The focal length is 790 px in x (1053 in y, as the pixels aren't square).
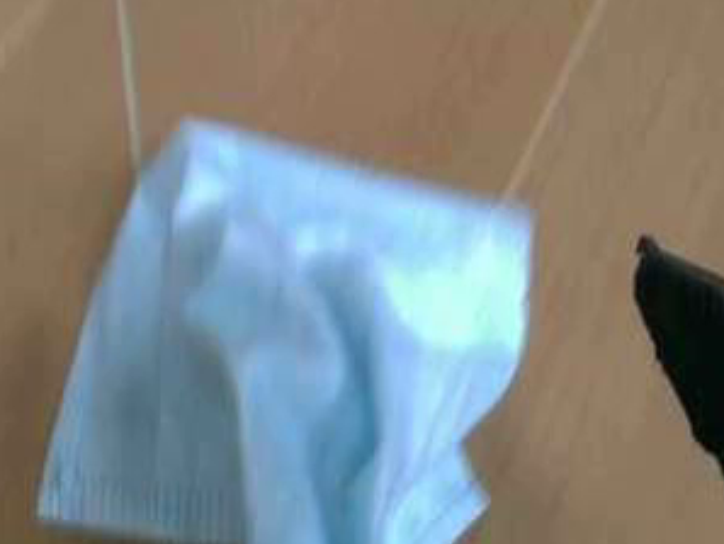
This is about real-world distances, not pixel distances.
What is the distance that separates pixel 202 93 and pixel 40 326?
7.1 cm

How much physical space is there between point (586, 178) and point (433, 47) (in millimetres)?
52

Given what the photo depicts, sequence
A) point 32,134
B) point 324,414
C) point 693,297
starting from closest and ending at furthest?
point 693,297 → point 324,414 → point 32,134

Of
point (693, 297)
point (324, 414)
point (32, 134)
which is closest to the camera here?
point (693, 297)

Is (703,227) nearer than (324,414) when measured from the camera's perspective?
No

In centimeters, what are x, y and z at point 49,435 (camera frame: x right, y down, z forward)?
(-7.8, 3.1, 18.6)

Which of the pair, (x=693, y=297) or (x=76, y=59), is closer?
(x=693, y=297)

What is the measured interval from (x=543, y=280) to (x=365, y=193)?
55mm

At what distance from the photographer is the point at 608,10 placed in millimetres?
258

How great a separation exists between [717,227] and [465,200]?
6.8cm

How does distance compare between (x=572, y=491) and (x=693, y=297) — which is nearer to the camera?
(x=693, y=297)

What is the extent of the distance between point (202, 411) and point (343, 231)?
46 millimetres

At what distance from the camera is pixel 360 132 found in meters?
0.230

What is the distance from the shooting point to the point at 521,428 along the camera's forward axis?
0.205 meters

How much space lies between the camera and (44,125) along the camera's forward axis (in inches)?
8.55

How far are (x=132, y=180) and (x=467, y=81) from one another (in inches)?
3.99

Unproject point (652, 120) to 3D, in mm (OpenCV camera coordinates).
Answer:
(82, -33, 245)

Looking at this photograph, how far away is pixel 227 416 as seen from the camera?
0.583ft

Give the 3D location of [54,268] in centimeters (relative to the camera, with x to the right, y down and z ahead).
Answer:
(-8.3, -0.1, 20.2)

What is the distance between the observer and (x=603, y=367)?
0.705 feet

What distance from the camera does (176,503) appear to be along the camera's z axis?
18.0 centimetres

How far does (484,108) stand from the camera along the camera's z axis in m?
0.239

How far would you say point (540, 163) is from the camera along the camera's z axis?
23.5 cm
